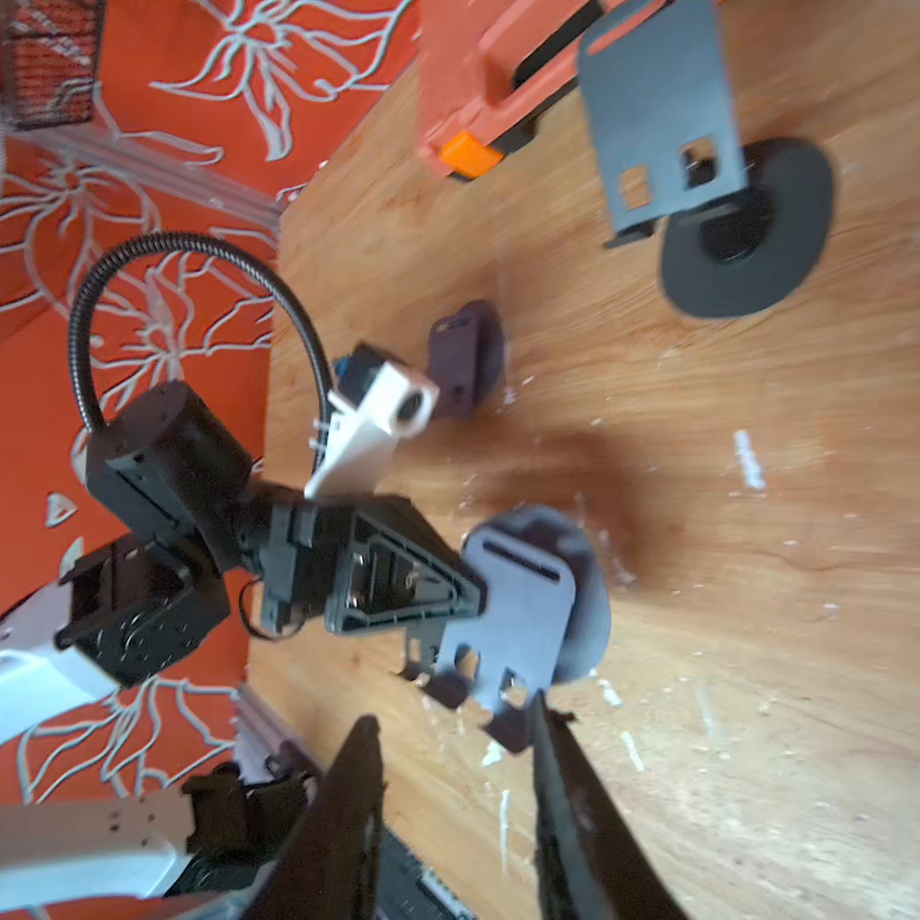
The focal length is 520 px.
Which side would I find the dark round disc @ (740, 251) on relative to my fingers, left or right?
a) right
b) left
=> a
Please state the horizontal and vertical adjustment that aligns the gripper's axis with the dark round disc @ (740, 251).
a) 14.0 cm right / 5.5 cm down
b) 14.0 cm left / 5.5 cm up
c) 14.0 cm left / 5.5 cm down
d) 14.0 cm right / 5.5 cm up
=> d
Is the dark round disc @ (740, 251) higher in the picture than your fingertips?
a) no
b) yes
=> b
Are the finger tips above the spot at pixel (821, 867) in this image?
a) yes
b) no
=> a
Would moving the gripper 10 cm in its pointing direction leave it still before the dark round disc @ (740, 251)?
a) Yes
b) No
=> a
